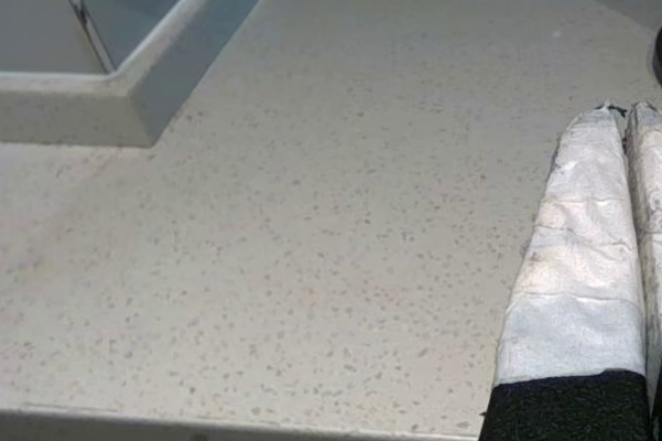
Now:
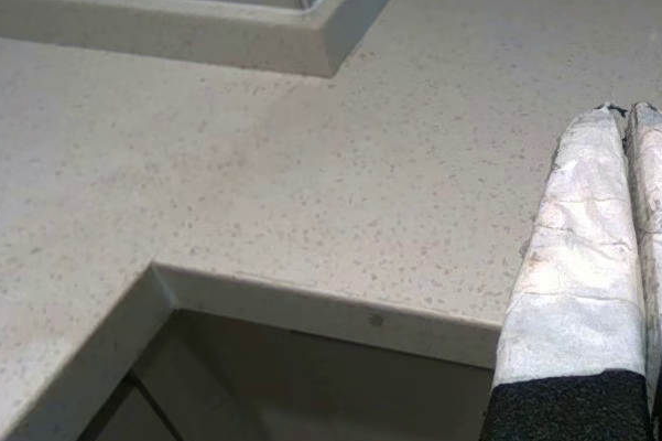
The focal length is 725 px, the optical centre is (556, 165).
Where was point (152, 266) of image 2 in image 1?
out of view
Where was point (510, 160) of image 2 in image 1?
[355, 227]
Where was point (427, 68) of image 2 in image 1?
[263, 126]
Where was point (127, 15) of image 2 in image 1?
out of view
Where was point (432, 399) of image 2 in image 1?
out of view
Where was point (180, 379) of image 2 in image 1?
out of view
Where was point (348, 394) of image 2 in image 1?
out of view
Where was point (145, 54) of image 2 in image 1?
out of view
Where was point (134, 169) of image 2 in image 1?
out of view
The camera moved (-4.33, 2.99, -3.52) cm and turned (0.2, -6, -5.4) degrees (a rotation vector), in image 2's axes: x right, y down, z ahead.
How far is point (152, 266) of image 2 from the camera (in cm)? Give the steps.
Match in image 1: out of view, so can't triangulate
Depth by eye ≈ 38.5 cm
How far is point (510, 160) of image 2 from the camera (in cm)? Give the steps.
Match in image 1: (355, 227)
Lens distortion: small
With the camera's turn undone = (355, 227) rotated by (-0.2, 6, 5.4) degrees = (430, 213)
Shift in x = 430 − 510 = -80 px
Pixels from centre = 430 − 556 = -126 px
Depth = (focal length × move right − pixels from centre × move ahead) / shift = (725 × (-4.33) − (-126) × (-3.52)) / (-80) = (-3139.25 − 443.52) / (-80) = -3582.77 / (-80) = 44.8 cm
